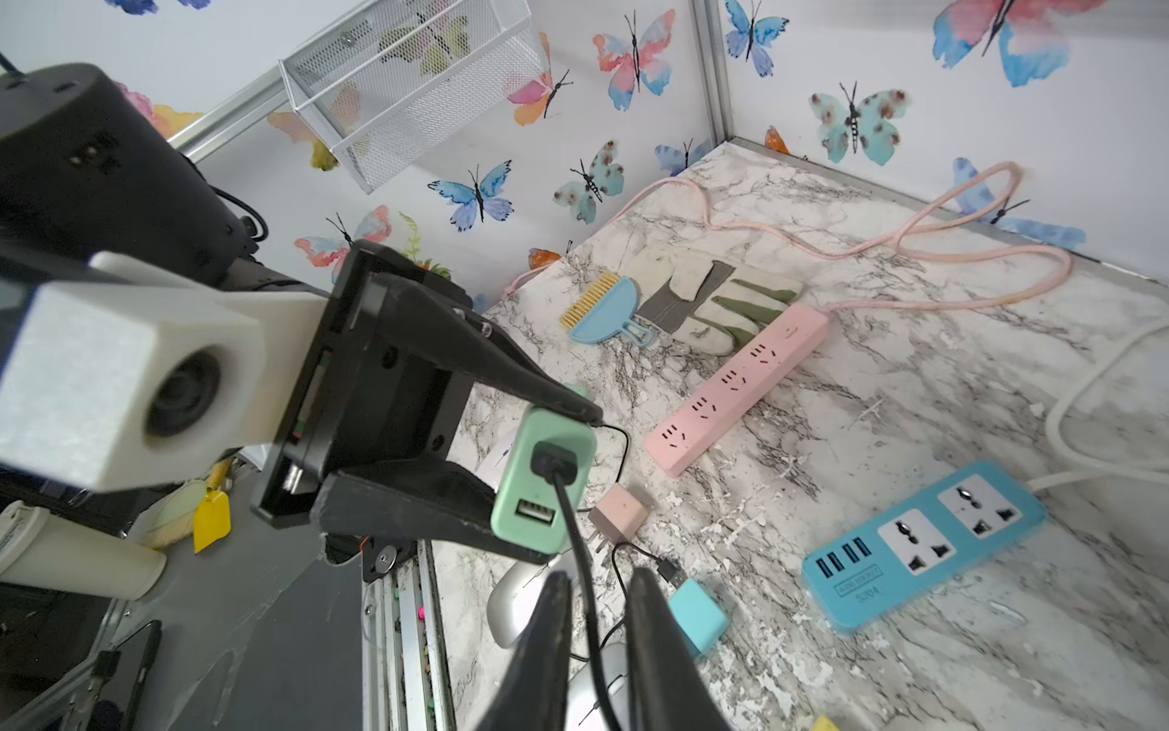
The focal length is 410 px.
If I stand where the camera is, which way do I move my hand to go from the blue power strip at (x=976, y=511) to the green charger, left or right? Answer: left
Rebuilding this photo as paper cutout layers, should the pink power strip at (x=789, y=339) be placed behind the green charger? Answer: yes
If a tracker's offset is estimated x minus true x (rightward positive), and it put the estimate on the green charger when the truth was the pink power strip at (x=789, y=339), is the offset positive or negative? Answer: negative
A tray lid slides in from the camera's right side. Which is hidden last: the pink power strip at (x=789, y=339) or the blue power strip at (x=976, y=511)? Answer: the pink power strip
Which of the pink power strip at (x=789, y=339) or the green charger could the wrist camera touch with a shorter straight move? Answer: the green charger
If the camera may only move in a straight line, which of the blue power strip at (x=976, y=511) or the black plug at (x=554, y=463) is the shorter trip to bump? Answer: the black plug
